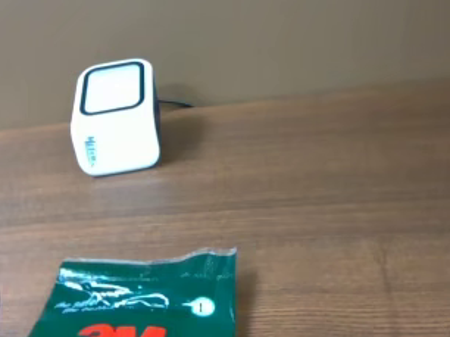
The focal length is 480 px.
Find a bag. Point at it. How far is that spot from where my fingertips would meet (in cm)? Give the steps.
Where the fingertips would meet: pixel (226, 297), depth ≈ 9.5 cm
Bag: pixel (136, 324), depth ≈ 30.6 cm
Ahead = object depth − fingertip depth = 30.6 − 9.5 = 21.1 cm
Right of the fingertips ≈ -5.9 cm
Down from the fingertips ≈ 9.5 cm
Total distance = √(ahead² + right² + down²) = √(21.1² + (-5.9)² + 9.5²) = 23.9 cm
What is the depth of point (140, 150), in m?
0.503
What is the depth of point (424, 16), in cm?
56.3
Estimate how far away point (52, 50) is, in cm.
61.5
